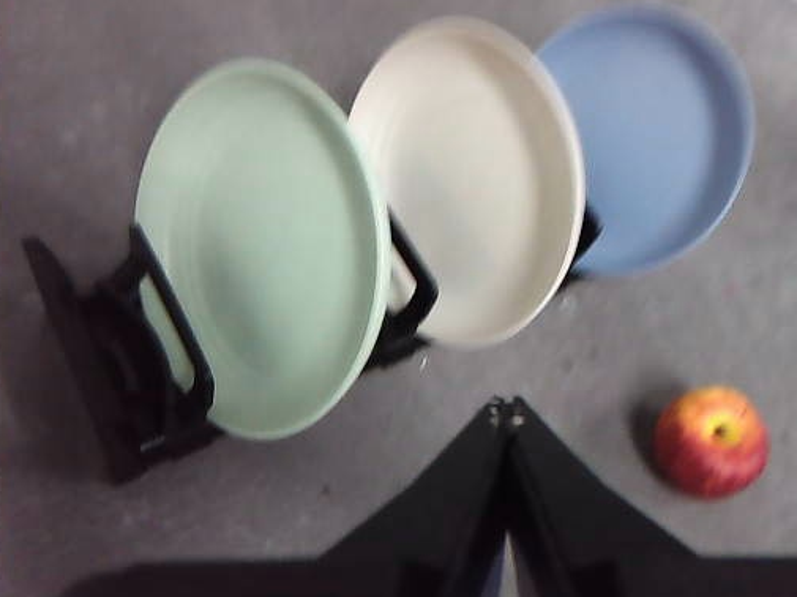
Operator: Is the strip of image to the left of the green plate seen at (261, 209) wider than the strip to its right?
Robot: no
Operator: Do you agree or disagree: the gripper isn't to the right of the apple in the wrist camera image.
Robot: agree
